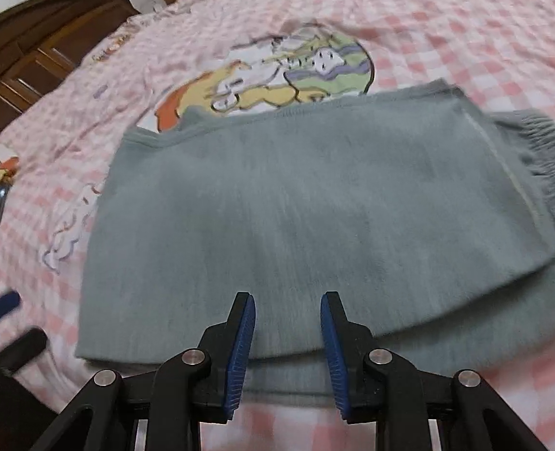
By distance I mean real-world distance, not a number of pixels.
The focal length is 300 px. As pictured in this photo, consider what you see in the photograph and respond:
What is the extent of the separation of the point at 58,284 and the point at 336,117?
29.4 centimetres

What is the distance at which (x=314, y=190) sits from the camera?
159mm

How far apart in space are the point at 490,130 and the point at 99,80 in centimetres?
80.7

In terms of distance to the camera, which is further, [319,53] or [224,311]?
[319,53]

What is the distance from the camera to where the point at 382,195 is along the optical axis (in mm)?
144

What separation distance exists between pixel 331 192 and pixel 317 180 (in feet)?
0.040

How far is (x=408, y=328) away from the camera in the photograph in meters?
0.115

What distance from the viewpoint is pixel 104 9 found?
3.767 ft

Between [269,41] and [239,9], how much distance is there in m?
0.215

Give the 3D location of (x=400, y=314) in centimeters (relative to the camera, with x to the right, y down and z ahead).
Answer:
(5.3, 3.9, 11.7)

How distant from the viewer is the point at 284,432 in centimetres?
12.2

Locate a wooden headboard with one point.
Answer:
(0, 60)

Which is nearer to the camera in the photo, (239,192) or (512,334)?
(512,334)

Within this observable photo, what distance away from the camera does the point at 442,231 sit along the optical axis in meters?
0.124

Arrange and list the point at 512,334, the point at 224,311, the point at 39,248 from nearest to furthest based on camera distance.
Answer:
the point at 512,334 → the point at 224,311 → the point at 39,248

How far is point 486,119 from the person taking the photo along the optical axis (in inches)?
5.23

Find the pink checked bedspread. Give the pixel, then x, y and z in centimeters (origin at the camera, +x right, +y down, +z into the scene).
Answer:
[458, 26], at (20.6, -23.0, 23.6)

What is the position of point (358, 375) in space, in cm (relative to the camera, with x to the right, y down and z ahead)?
(2.2, 4.1, 7.1)

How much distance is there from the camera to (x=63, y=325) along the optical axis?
0.211 metres
